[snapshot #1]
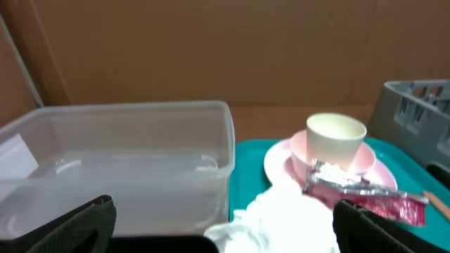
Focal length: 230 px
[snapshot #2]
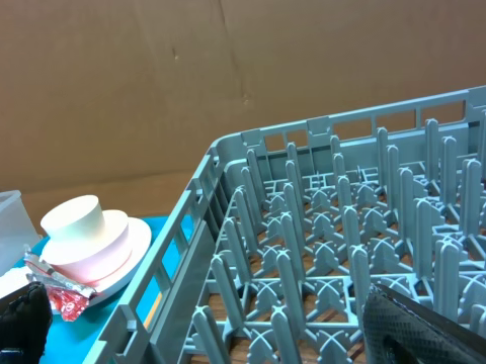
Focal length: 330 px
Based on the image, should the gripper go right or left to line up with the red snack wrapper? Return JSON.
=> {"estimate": "left"}
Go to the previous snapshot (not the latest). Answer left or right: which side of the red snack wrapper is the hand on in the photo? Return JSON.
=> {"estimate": "left"}
